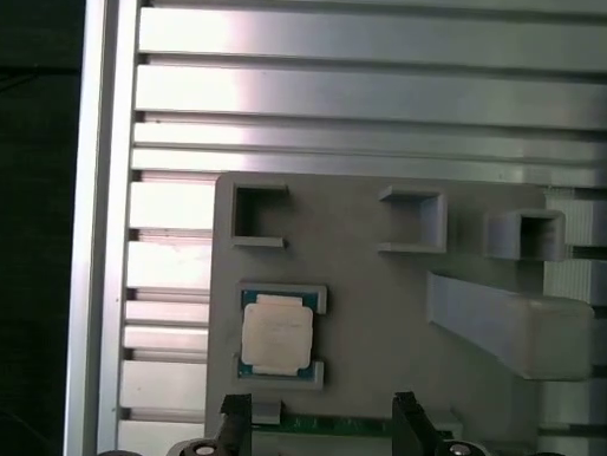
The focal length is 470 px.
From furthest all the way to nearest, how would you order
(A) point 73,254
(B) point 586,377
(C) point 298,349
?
1. (A) point 73,254
2. (C) point 298,349
3. (B) point 586,377

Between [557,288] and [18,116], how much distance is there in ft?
4.185

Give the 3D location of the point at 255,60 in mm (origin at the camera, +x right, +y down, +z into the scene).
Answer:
(-33, -114, 318)

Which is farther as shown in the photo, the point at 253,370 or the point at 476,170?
the point at 476,170

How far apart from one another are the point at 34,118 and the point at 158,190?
1062 millimetres

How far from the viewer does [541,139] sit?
31.9 cm

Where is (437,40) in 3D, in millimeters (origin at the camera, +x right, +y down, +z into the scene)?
(91, -128, 320)

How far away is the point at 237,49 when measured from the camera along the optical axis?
1.041 feet

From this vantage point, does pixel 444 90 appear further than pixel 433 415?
Yes

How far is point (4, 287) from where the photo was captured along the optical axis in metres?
1.147

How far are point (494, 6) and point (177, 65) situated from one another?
0.220m

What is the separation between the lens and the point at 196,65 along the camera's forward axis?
0.318 metres

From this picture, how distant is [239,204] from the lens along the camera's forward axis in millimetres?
280

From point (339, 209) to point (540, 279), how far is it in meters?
0.140

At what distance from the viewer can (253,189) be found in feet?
0.930

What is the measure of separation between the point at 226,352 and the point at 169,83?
18.4cm

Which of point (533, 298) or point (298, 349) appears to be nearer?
point (533, 298)

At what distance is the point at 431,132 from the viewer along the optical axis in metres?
0.319

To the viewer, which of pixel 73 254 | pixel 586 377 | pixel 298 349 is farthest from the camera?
pixel 73 254

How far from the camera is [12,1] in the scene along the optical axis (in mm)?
1178

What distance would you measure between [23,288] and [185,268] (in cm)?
104.7

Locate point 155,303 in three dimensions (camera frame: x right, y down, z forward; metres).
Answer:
(-0.100, 0.050, 0.313)

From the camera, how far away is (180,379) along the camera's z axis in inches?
12.23
